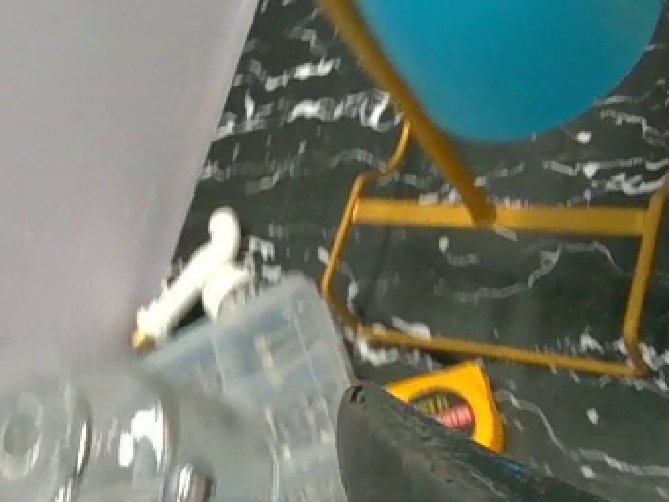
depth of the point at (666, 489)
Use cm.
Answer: 41.1 centimetres.
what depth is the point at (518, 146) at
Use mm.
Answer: 521 millimetres.
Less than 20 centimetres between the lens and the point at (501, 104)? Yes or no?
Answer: No.
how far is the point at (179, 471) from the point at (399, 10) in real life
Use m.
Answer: 0.153 metres.
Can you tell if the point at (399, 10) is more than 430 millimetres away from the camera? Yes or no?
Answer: No.
